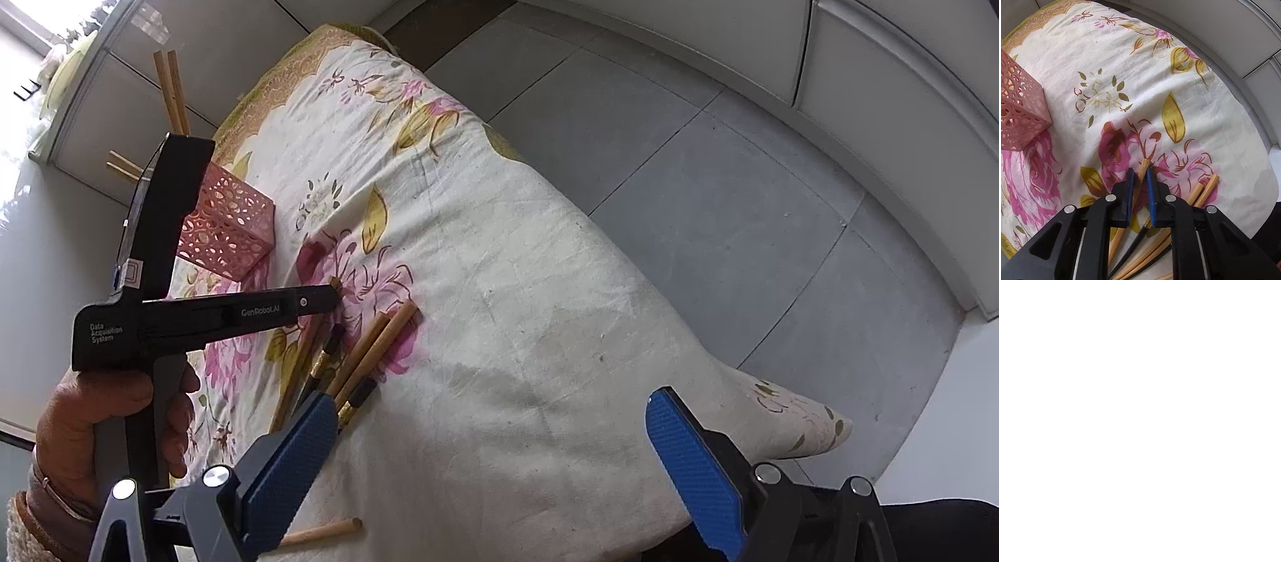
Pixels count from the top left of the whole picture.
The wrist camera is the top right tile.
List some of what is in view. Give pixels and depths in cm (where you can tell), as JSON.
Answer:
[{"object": "bamboo chopstick", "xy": [1144, 166], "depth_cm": 12.6}, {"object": "floral cloth", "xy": [1140, 85], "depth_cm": 13.5}, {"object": "pink perforated holder", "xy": [1009, 107]}]

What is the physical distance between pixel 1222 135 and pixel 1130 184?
114 mm

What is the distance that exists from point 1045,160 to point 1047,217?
0.075 m

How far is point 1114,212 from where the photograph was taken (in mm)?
71

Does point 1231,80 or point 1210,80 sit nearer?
point 1210,80

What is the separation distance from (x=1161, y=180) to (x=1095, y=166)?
6.6 centimetres

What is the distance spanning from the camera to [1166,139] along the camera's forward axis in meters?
0.130

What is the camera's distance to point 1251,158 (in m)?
0.130

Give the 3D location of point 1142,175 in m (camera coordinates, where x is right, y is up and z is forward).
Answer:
(0.002, -0.034, 0.125)

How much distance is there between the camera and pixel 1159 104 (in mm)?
132

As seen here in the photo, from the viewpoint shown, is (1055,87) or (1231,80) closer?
(1055,87)

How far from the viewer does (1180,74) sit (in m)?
0.137

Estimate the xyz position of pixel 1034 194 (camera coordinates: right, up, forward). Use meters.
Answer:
(-0.134, -0.068, 0.116)

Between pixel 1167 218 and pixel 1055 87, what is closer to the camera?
pixel 1167 218

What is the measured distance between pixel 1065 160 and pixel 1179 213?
0.395 feet

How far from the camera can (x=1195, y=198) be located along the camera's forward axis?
120mm

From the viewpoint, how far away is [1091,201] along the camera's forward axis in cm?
12.0

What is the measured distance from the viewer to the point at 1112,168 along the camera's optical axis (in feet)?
0.411
